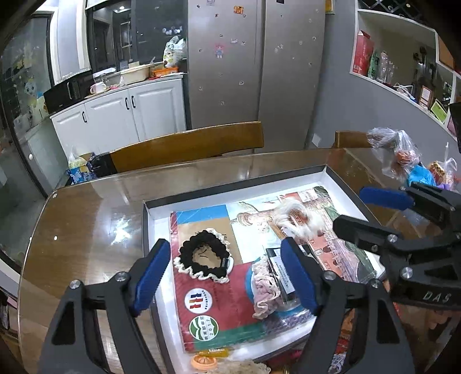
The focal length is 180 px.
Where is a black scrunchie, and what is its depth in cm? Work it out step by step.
Position in the image: (202, 238)
Endpoints: (179, 249), (229, 256)
Size in the image = sqrt((229 - 179)^2 + (256 - 249)^2) = 50 px
Real size: about 5.6 cm
Depth = focal length * real size / size in the image = 180 * 5.6 / 50 = 20.2 cm
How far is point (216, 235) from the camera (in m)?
0.195
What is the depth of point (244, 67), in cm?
84.6
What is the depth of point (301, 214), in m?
0.225
